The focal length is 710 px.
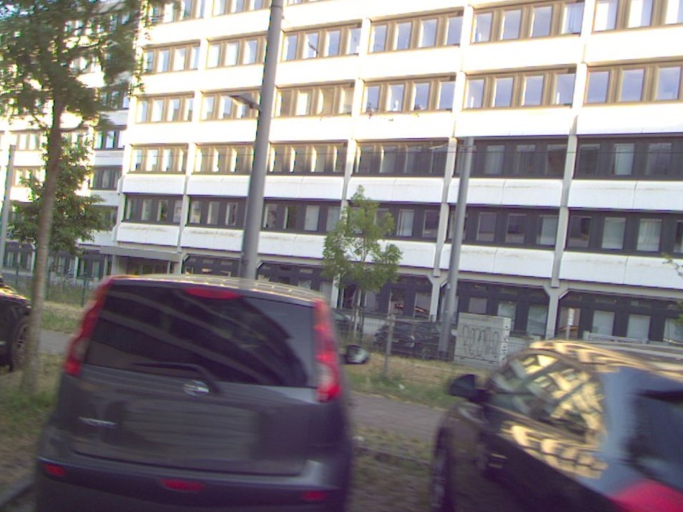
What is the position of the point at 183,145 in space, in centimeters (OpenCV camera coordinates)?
(-1001, -668, 4649)

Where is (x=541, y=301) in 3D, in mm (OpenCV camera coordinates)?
(9269, 2034, 32447)

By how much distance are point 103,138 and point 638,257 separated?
27539 mm

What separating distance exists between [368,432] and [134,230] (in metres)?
42.5

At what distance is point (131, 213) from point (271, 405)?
50772 mm

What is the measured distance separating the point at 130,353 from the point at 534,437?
6.67 ft

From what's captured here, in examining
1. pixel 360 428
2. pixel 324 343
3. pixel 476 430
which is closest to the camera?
pixel 324 343

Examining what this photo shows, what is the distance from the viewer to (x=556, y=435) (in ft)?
9.65

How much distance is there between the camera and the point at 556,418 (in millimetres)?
3237

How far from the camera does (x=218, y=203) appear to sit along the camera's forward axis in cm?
4422

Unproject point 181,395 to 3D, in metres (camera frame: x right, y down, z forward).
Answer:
(-0.77, 0.64, 3.39)

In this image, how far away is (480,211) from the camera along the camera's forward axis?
34.7m

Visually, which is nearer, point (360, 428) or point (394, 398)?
point (360, 428)

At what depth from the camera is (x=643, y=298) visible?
30.0 meters

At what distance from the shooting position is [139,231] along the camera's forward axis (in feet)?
155

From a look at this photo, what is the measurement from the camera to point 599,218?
31.5 m

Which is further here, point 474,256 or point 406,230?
point 406,230

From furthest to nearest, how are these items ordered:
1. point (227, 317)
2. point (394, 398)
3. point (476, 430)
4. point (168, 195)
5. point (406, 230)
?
point (168, 195) → point (406, 230) → point (394, 398) → point (476, 430) → point (227, 317)

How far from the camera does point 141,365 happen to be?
3.42 meters

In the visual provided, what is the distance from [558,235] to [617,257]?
2.79m

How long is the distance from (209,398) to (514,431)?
1.50 metres

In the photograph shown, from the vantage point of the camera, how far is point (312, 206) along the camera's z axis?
40.3 metres

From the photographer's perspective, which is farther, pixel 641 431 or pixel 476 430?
pixel 476 430
